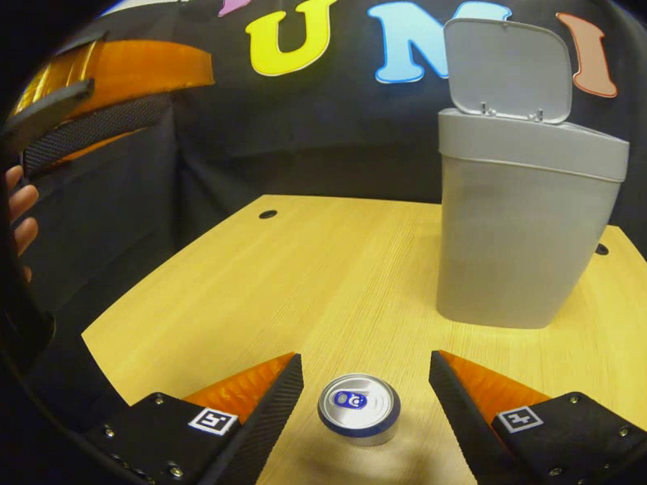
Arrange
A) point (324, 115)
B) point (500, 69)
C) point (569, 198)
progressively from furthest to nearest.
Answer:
point (324, 115) > point (500, 69) > point (569, 198)

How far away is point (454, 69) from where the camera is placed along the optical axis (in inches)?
10.19

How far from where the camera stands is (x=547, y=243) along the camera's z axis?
185mm

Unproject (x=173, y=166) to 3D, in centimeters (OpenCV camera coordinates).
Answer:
(-53.8, -29.8, 77.1)

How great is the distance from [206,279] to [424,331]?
403mm

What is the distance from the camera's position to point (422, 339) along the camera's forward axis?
0.279 meters

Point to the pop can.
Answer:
[359,408]

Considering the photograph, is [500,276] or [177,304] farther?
[177,304]

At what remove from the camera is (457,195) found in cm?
21.8

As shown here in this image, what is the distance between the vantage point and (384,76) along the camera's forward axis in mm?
474

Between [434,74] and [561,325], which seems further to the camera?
[434,74]

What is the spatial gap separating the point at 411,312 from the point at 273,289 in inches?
8.73

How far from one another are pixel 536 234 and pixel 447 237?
0.318 feet

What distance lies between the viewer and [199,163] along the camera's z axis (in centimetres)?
79.5

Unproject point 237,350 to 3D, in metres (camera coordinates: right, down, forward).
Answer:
(-0.121, 0.161, 0.309)

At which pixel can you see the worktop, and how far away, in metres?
(330, 271), 0.434 metres

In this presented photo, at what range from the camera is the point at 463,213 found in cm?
22.3

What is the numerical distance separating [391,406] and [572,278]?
25.1cm

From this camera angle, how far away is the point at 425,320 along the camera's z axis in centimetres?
30.5
